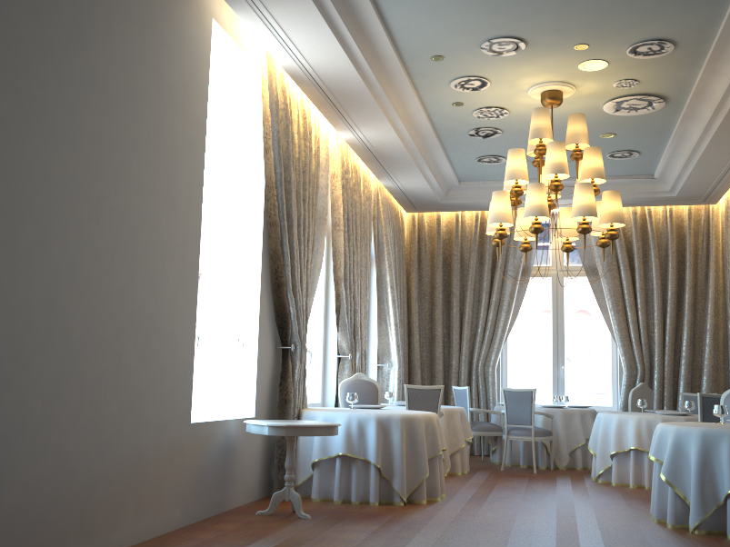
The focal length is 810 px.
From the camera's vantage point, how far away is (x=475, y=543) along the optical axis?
18.9 feet

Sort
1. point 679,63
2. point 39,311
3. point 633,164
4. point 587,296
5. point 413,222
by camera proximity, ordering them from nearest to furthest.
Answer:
point 39,311
point 679,63
point 633,164
point 413,222
point 587,296

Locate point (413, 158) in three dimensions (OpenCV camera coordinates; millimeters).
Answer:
(636, -1525, 10701)

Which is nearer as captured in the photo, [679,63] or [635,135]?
[679,63]

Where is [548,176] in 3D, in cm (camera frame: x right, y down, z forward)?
(188, -99, 833)

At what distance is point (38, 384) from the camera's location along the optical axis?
4.33 meters

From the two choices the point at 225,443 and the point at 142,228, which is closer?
the point at 142,228

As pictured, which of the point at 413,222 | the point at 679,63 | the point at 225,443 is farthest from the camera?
the point at 413,222

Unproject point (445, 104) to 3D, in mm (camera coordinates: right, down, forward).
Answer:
(919, -1952, 9300)

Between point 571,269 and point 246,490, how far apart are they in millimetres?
8109

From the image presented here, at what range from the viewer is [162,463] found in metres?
5.71

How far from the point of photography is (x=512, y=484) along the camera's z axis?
9.34m

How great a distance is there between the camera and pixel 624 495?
868 centimetres

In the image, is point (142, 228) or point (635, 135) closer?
point (142, 228)

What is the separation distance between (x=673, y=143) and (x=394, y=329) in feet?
15.5

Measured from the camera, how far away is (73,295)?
183 inches

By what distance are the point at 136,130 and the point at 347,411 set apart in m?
3.60

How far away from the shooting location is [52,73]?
447 centimetres

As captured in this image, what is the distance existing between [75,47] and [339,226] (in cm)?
548

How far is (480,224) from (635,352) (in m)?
3.26

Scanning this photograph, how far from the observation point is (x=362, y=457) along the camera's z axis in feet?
24.7

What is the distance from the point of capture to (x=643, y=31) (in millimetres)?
7329

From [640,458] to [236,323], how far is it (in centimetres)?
509
